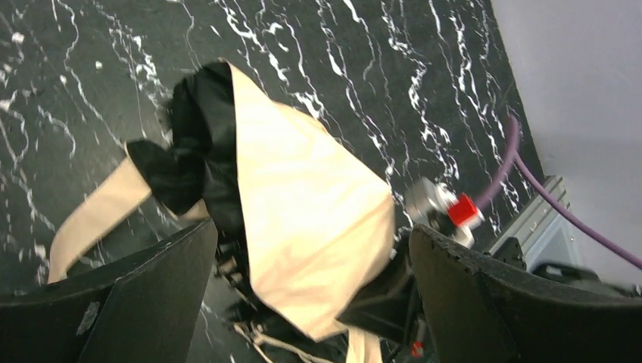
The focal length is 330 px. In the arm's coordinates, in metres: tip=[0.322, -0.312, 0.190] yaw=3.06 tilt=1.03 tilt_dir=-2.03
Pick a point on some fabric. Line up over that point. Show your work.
Fabric: pixel (303, 205)
Spot straight below the gripper: (235, 213)
Error right in the picture ≈ 0.045 m
Error up in the picture ≈ 0.006 m
Picture right, in the arm's axes = (cos(yaw), sin(yaw)) = (cos(3.06), sin(3.06)) = (-0.997, 0.082)
Picture up, in the arm's axes = (-sin(yaw), cos(yaw)) = (-0.082, -0.997)
Move = error right × picture right + error up × picture up = 0.045 × (-0.997, 0.082) + 0.006 × (-0.082, -0.997) = (-0.045, -0.002) m
Goal = tip + move = (0.322, -0.312) + (-0.045, -0.002) = (0.277, -0.314) m
Distance to move = √((-0.045)² + (-0.002)²) = 0.045 m
Already lined up (within 0.02 m)? 0.045 ≥ 0.02, so no
